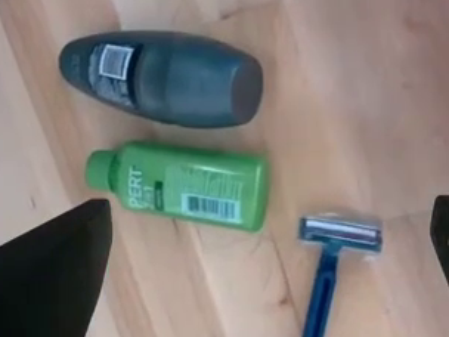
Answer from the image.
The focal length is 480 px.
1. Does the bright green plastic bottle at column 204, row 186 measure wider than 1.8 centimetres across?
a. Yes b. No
a
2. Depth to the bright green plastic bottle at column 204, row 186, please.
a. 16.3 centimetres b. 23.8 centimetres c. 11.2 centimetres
b
